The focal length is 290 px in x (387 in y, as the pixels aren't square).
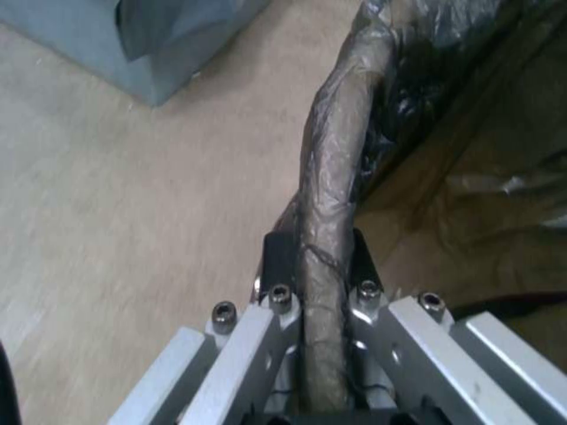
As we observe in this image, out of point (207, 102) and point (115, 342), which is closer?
point (115, 342)

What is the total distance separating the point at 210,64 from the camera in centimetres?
62.7

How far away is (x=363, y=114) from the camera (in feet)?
0.395

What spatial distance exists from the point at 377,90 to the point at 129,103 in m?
0.519

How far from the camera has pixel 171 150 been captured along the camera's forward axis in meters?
0.485

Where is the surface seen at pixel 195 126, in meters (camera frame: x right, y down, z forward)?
(-0.155, -0.125, 0.525)

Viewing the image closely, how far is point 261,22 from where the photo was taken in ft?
2.508

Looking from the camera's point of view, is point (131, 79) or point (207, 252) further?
point (131, 79)

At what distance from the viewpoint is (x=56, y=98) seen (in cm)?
49.8

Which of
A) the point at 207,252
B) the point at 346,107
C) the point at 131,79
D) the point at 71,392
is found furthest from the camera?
the point at 131,79

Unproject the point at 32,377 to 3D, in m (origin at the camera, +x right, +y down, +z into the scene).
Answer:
(-0.255, 0.123, 0.295)

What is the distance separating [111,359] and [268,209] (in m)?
0.256

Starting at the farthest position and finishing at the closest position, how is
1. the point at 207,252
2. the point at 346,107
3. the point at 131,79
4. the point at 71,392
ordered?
the point at 131,79 > the point at 207,252 > the point at 71,392 > the point at 346,107

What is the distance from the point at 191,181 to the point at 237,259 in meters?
0.130

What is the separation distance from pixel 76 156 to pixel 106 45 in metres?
0.151

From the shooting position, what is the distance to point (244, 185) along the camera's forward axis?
1.566 ft

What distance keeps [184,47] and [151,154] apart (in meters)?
0.169

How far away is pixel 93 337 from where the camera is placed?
12.64 inches

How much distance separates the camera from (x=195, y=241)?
16.07 inches

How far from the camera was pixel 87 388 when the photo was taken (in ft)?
0.975

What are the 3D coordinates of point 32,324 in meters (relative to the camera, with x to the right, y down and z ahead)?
(-0.275, 0.089, 0.318)

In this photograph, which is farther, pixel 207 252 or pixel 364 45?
pixel 207 252

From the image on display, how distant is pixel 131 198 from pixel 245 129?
0.716 ft
